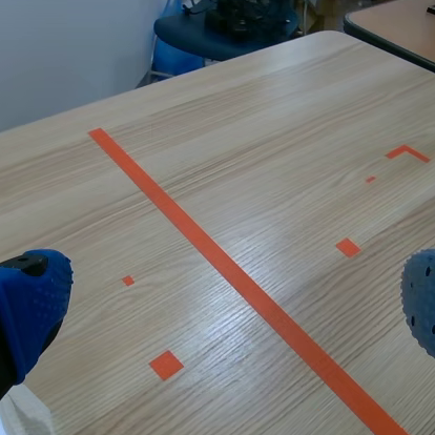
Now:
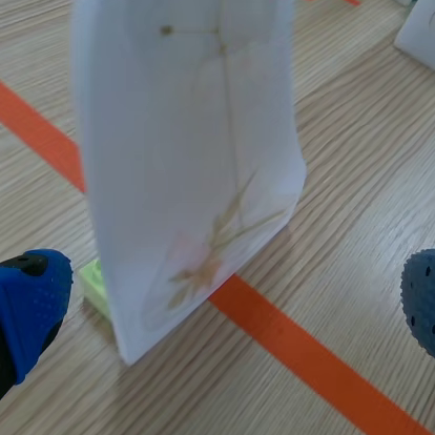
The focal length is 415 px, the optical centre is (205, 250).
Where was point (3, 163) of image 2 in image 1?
[194, 268]
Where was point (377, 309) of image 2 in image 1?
[405, 378]
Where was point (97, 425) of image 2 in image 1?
[239, 410]
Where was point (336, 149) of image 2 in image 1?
[393, 272]
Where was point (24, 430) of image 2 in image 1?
[205, 406]
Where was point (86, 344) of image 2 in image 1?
[235, 370]
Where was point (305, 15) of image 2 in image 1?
[385, 171]
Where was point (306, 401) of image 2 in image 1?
[351, 421]
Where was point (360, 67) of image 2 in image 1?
[422, 212]
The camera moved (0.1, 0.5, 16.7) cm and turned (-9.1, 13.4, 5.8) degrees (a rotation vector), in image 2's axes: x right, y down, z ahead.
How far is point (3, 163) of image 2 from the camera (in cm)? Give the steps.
Same point in image 1: (194, 268)
Lens distortion: small
Corrected for the turn = (194, 268) rotated by (9.1, -13.4, -5.8) degrees = (93, 207)
Parallax in x = 93 - 3 = 90 px
Pixels from centre = 93 - 205 = -112 px
Depth = (focal length * move right - pixels from centre * move ahead) / parallax = (415 * 0.1 - (-112) * 16.7) / 90 = (41.5 - (-1870.4)) / 90 = 1911.9 / 90 = 21.2 cm
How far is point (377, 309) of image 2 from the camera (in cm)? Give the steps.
Same point in image 1: (405, 378)
Lens distortion: small
Corrected for the turn = (405, 378) rotated by (9.1, -13.4, -5.8) degrees = (299, 288)
Parallax in x = 299 - 377 = -78 px
Pixels from centre = 299 - 205 = 94 px
Depth = (focal length * move right - pixels from centre * move ahead) / parallax = (415 * 0.1 - 94 * 16.7) / (-78) = (41.5 - 1569.8) / (-78) = -1528.3 / (-78) = 19.6 cm
